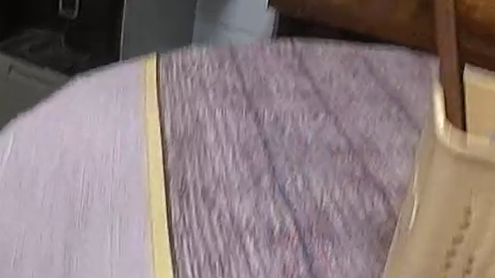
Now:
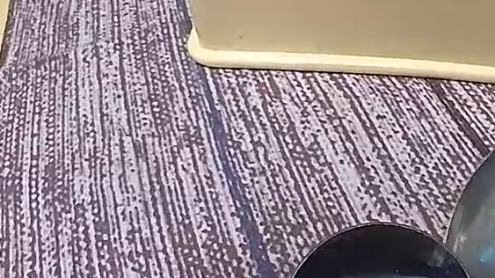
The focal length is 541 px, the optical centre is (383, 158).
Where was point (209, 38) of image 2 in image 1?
out of view
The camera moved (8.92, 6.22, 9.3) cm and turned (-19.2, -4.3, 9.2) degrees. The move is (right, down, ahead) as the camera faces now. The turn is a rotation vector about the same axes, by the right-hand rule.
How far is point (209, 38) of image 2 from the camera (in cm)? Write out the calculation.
In image 1: out of view, so can't triangulate
Depth by eye ≈ 17.8 cm
